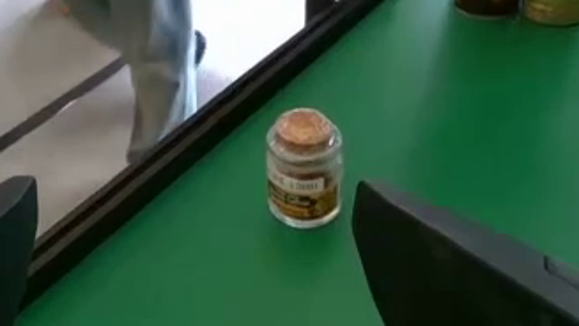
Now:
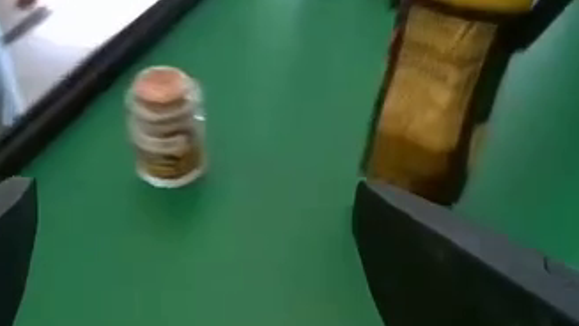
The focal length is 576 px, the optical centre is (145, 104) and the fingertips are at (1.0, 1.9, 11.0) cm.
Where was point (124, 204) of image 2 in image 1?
[255, 241]
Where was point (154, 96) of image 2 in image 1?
[296, 137]
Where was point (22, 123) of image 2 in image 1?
[151, 155]
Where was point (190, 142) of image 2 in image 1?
[327, 186]
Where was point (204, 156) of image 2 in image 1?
[338, 201]
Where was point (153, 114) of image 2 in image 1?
[293, 155]
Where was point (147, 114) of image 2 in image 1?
[287, 154]
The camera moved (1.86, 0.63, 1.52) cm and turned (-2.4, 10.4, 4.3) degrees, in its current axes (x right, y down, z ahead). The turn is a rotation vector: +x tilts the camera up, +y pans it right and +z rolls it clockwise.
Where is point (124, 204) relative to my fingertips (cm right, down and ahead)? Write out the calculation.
Same point in image 1: (255, 241)
Lens distortion: small
Without the rotation = (255, 241) rotated by (2.4, -10.4, -4.3) degrees = (157, 209)
Parallax in x = 157 - 124 = 33 px
Pixels from centre = 157 - 145 = 12 px
Depth = (focal length × move right - pixels from centre × move ahead) / parallax = (576 × 1.86 - 12 × 1.52) / 33 = (1071.36 - 18.24) / 33 = 1053.12 / 33 = 31.9 cm
Right of the camera = (x - centre x) × depth / focal length = (124 - 145) × 31.9 / 576 = -1.2 cm
Down from the camera = (y - centre y) × depth / focal length = (204 - 104) × 31.9 / 576 = 5.5 cm
Offset = (right, down, depth) - fingertips = (-1.2, 5.5, 31.9) - (1.0, 1.9, 11.0) = (-2.2, 3.6, 20.9) cm
Between the fingers? no
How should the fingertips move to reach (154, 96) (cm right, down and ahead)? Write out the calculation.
Same point in image 1: (296, 137)
Lens distortion: small
Without the rotation = (296, 137) rotated by (2.4, -10.4, -4.3) degrees = (189, 105)
Parallax in x = 189 - 154 = 35 px
Pixels from centre = 189 - 145 = 44 px
Depth = (focal length × move right - pixels from centre × move ahead) / parallax = (576 × 1.86 - 44 × 1.52) / 35 = (1071.36 - 66.88) / 35 = 1004.48 / 35 = 28.7 cm
Right of the camera = (x - centre x) × depth / focal length = (154 - 145) × 28.7 / 576 = 0.4 cm
Down from the camera = (y - centre y) × depth / focal length = (96 - 104) × 28.7 / 576 = -0.4 cm
Offset = (right, down, depth) - fingertips = (0.4, -0.4, 28.7) - (1.0, 1.9, 11.0) = (-0.6, -2.3, 17.7) cm
Between the fingers? no
